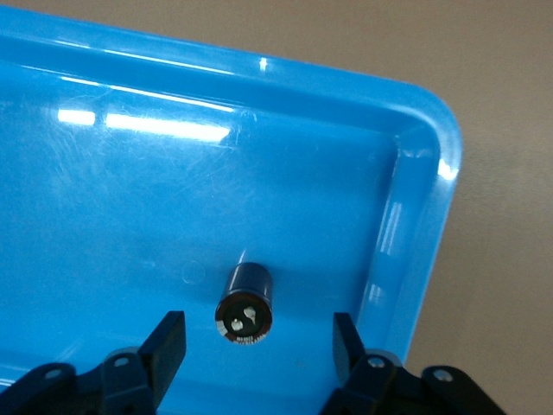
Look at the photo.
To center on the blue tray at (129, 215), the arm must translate left.
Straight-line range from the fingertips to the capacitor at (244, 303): 1.8 cm.
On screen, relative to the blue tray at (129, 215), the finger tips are lower.
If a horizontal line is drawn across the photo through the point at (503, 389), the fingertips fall above it.
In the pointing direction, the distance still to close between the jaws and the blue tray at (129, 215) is 5.0 cm.
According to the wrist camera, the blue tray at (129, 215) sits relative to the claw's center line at 5.5 cm up.
